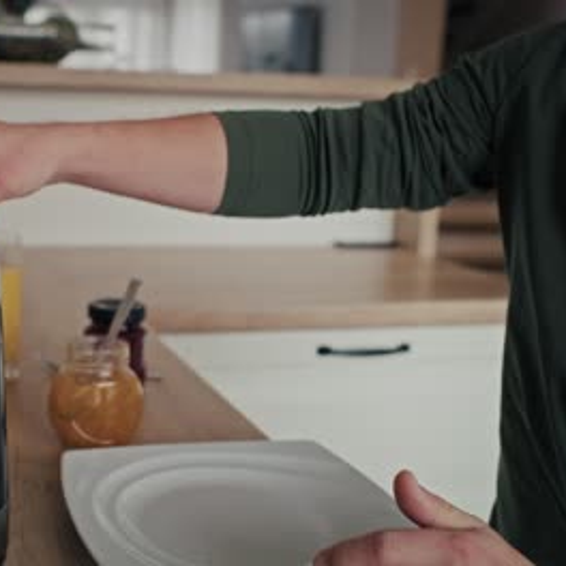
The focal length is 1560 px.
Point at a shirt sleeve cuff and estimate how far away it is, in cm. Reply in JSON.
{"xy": [262, 164], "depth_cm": 132.2}
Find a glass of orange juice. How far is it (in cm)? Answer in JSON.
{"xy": [7, 290], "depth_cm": 152.6}
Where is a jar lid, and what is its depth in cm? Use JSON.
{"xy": [110, 307], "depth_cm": 144.3}
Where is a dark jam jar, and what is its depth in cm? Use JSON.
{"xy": [125, 335], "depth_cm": 142.8}
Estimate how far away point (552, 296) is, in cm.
124.0
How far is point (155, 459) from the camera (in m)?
1.208
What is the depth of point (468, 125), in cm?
132.6
